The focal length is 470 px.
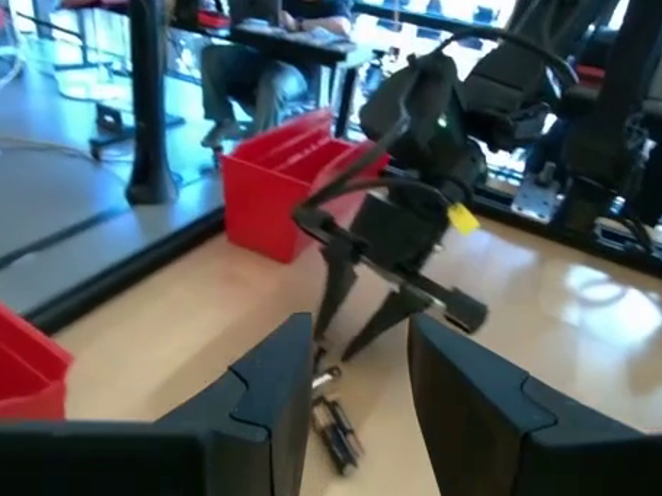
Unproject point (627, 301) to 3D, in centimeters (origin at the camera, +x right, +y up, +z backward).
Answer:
(34.2, -6.2, -56.0)

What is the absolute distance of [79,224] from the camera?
1992 mm

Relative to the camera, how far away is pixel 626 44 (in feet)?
1.689

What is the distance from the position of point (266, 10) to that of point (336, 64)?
0.631m

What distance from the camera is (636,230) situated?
637mm

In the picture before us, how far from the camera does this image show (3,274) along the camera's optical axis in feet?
5.367

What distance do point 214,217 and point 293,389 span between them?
47.5 cm

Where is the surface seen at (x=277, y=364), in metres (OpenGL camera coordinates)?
(-0.009, -0.019, -0.078)

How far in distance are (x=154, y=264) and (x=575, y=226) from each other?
53.6 centimetres

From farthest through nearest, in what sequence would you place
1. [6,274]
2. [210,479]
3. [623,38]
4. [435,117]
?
[6,274], [623,38], [435,117], [210,479]

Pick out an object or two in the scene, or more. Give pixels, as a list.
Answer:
- person (307, 16)

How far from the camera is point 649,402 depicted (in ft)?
1.384

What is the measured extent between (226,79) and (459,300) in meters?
2.473

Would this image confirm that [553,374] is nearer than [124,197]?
Yes

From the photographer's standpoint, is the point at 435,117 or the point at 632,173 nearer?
the point at 435,117

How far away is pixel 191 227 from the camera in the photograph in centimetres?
50.2

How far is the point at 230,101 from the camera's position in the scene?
2656 mm

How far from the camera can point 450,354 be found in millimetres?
82
